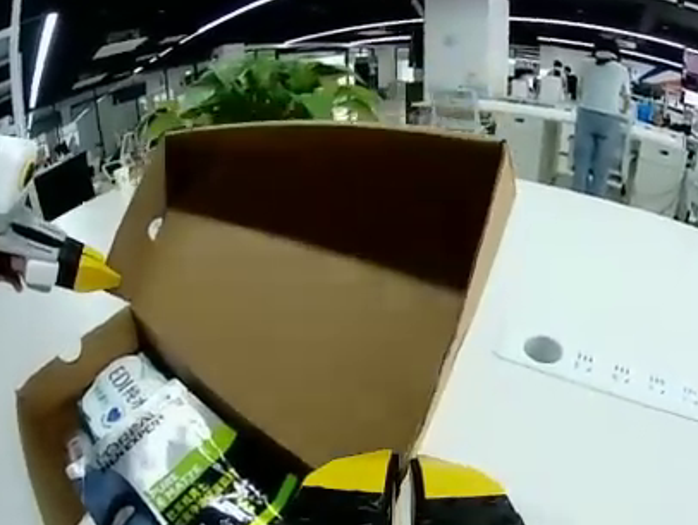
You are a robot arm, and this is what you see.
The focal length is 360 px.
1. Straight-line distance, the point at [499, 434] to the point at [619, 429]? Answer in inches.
approximately 4.4 in
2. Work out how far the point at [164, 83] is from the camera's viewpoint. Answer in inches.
approximately 212.2 in
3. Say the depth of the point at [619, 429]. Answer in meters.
approximately 0.218 m
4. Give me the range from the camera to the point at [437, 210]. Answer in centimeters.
approximately 15.4 cm
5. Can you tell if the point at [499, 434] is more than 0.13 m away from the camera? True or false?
true
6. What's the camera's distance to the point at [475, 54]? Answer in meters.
approximately 4.373 m
